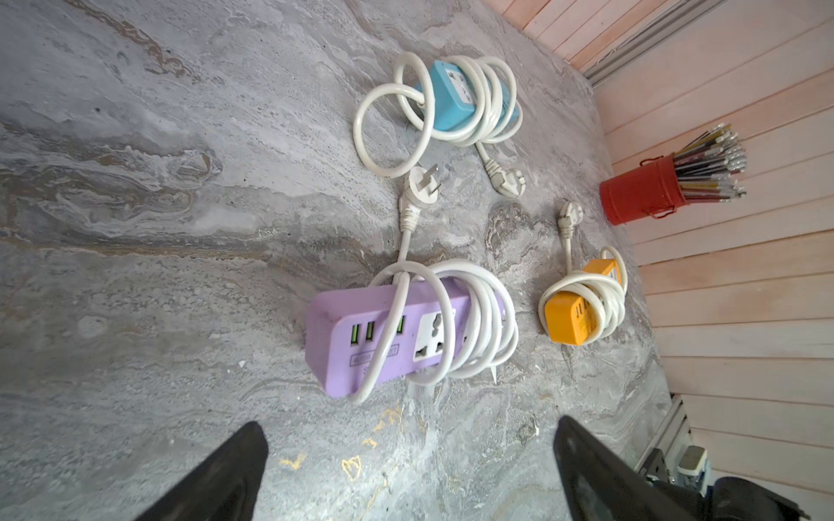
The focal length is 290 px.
Distance from the claw tips to the purple power strip at (342, 347) is estimated at 7.1 centimeters.
